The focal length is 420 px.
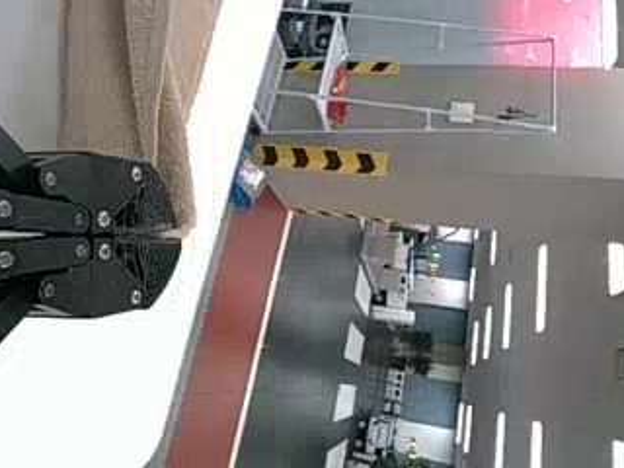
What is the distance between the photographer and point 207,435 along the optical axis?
2401mm

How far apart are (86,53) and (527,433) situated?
702.2 centimetres

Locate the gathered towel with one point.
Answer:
[164,106]

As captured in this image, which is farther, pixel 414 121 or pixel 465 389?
pixel 465 389

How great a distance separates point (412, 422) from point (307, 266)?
1138.2 cm

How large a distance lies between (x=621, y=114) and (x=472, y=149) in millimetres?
731

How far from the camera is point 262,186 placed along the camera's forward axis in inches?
93.34

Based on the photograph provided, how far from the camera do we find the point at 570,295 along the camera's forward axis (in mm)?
4824

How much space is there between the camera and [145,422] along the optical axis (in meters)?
0.465

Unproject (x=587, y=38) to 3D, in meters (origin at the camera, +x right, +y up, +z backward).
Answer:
(1.523, 1.083, -2.280)

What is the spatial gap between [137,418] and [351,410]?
311.78 inches

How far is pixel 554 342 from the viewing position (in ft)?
17.064

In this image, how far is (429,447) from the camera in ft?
42.250

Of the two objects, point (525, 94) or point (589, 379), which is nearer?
point (525, 94)

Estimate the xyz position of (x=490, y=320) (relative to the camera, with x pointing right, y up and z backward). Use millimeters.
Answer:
(4120, -2001, -9671)

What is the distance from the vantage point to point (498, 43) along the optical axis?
7.255 feet

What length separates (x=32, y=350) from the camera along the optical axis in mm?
325
